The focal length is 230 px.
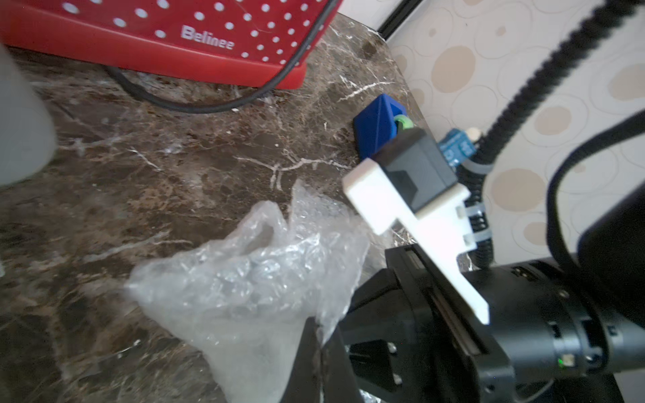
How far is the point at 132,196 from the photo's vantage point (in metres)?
0.17

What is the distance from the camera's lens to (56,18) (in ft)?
0.47

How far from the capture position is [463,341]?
103 millimetres

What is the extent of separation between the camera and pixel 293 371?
0.07 meters

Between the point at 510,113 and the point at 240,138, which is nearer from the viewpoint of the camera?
the point at 510,113

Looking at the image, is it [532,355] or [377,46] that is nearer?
[532,355]

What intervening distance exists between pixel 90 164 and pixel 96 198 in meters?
0.03

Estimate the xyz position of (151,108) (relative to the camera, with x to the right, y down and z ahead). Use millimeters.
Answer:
(-146, -75, 196)

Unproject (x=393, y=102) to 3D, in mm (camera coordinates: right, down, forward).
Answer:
(114, -142, 349)

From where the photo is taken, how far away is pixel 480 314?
0.11 meters

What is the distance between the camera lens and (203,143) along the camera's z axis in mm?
214

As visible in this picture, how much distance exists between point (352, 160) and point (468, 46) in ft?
1.63

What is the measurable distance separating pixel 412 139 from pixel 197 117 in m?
0.21

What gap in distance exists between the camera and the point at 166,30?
17.4 cm

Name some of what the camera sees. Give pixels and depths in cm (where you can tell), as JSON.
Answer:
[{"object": "red dotted toaster", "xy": [175, 34], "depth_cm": 18.0}, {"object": "blue tape dispenser", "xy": [378, 126], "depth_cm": 33.6}, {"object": "bubble wrap", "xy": [251, 276]}]

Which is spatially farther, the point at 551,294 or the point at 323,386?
the point at 551,294

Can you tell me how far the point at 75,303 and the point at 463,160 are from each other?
0.748 ft

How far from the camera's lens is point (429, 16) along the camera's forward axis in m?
0.61
